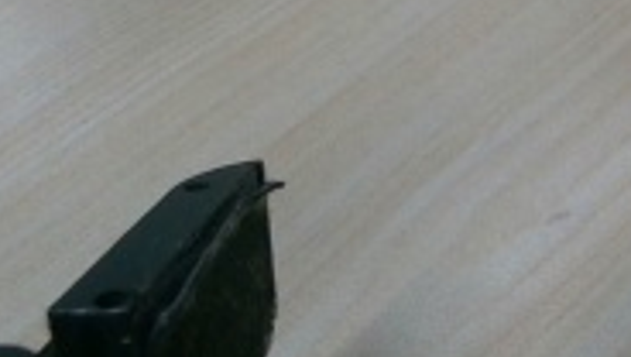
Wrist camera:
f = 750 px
depth from camera for the spot at (149, 15)
I need it in inches.
approx. 6.9 inches
Tell me the distance between the spot at (581, 286) and the spot at (622, 207). I need it in inches.
approx. 0.7 inches
Distance of the spot at (588, 156) from the lens, in inches?
approx. 5.3 inches
Tell me the distance between the camera and the spot at (378, 344). I need it in inches.
approx. 4.8 inches
Tell me if the spot at (341, 355) is nearer to the camera than 3 inches. (Y/N)
N
What is the depth value of the spot at (581, 286), in inches?
approx. 4.8 inches
What's the depth of the spot at (629, 310) in this frame, in inches?
approx. 4.6 inches
